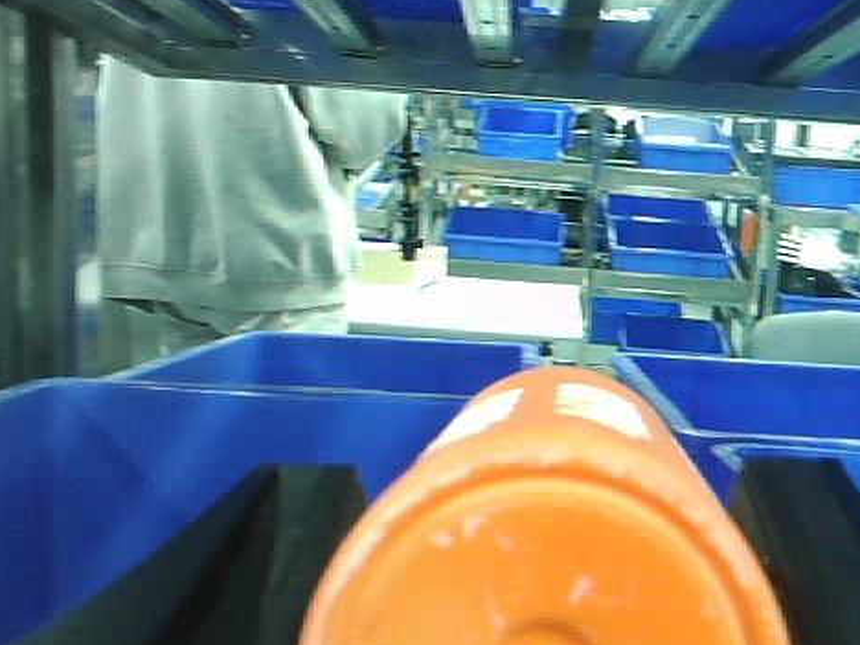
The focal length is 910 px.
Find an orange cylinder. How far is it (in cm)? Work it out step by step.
Location: (544, 594)
Edges: (335, 554), (756, 554)
Size in pixels = 756 - 335 = 421 px
Real size ≈ 4.4 cm
Distance = focal length * real size / size in pixels = 910 * 4.4 / 421 = 9.5 cm
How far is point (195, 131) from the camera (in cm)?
136.9
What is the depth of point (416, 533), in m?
0.094
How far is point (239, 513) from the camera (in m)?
0.109
